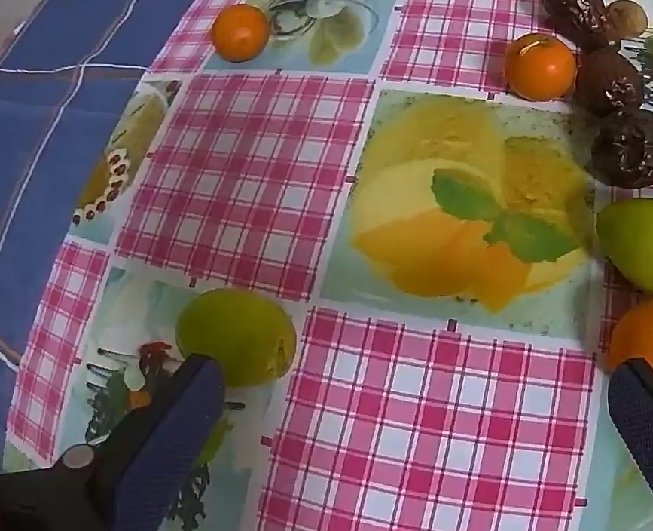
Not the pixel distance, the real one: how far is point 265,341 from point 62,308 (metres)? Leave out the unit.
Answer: 0.150
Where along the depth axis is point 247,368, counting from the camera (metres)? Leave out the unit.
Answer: 0.170
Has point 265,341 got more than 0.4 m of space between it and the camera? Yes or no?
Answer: no
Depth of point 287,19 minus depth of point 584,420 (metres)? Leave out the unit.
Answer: 0.120
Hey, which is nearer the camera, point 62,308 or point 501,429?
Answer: point 501,429
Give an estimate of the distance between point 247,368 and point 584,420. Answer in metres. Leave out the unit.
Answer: 0.132
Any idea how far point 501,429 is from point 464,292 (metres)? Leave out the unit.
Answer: 0.059
